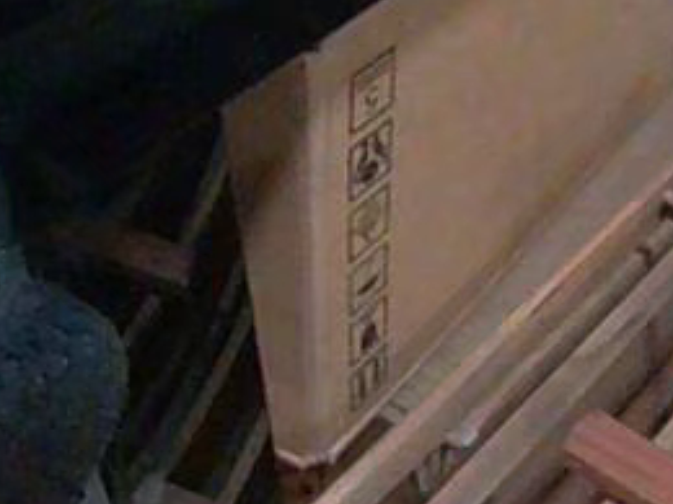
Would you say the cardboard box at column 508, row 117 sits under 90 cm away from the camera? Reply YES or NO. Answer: YES.
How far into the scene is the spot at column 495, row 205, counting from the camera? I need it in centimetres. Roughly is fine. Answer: 43 cm.
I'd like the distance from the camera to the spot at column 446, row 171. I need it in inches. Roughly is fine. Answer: 15 in.
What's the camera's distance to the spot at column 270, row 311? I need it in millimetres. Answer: 361 mm.
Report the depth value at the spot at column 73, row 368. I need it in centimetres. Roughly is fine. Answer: 9 cm.
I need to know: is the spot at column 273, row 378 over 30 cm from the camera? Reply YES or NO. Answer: YES.
